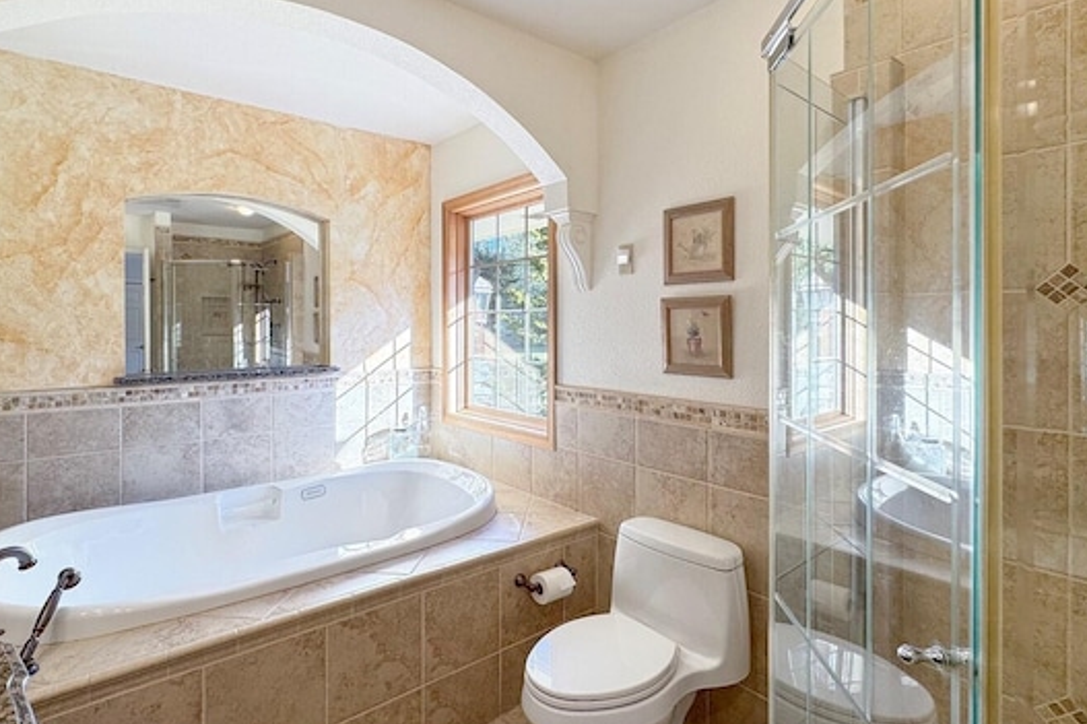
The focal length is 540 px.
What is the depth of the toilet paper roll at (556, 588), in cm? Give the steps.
Opposite edges: (529, 594), (576, 578)
Actual size ~ 18.2 cm
Size in pixels = sqrt((576 - 529)**2 + (594 - 578)**2) = 50 px
Distance from the camera = focal length * actual size / size in pixels = 540 * 18.2 / 50 = 196.6 cm
